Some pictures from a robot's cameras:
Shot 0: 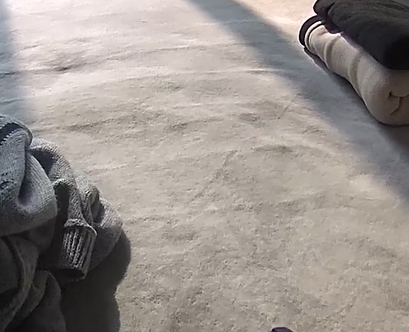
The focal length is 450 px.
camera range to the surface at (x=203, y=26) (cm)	51.1
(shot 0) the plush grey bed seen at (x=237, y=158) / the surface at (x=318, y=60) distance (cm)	19.7
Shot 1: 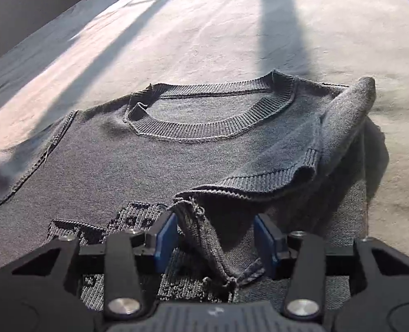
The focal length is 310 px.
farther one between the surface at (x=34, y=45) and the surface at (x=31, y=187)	surface at (x=34, y=45)
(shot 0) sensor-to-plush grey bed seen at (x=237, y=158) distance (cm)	33.0
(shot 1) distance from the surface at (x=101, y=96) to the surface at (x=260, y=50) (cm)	23.6
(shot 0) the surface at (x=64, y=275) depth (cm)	22.0
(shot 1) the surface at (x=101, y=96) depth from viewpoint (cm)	42.3
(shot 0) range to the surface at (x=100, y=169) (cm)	31.8
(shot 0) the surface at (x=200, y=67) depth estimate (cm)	43.5
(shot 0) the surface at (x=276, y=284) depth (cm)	24.6
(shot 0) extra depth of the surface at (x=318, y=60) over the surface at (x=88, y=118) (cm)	9.4
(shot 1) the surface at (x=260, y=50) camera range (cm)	39.1
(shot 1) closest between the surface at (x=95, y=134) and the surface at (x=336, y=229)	surface at (x=336, y=229)
